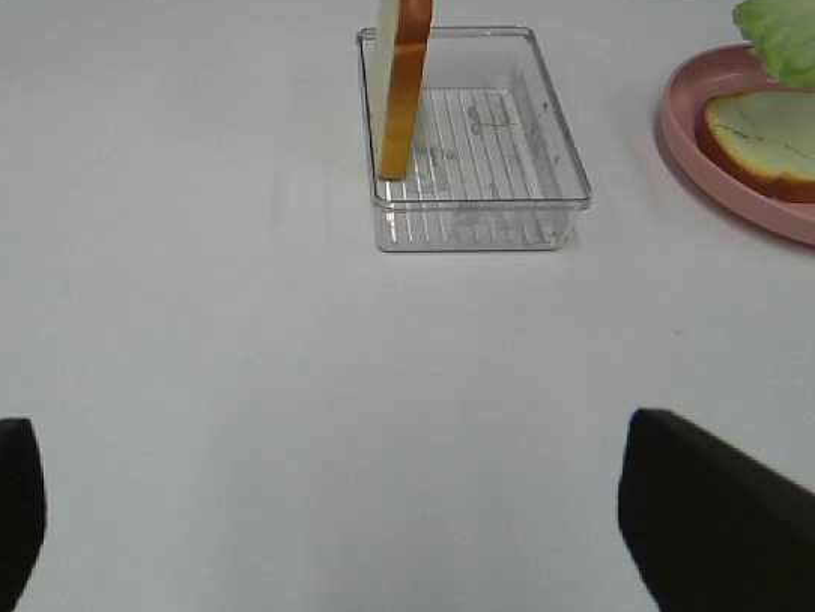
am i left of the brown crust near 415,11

yep

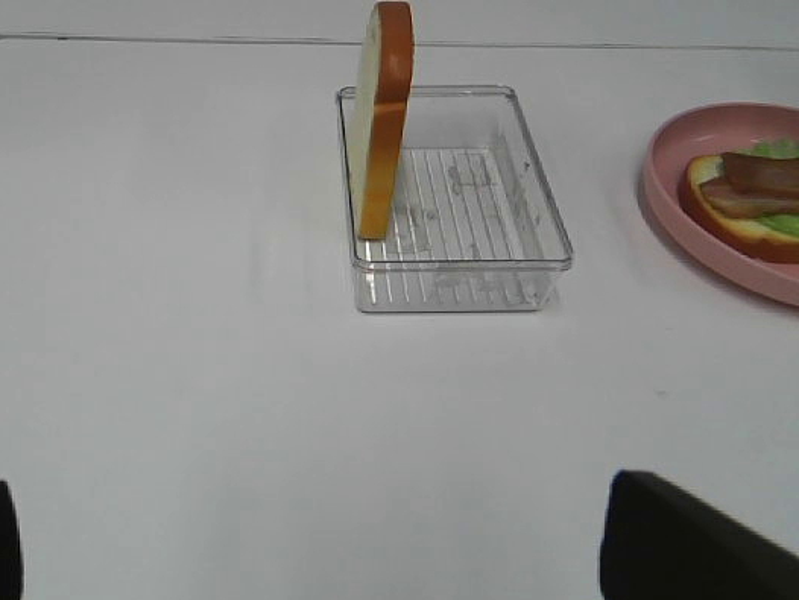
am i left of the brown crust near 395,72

yep

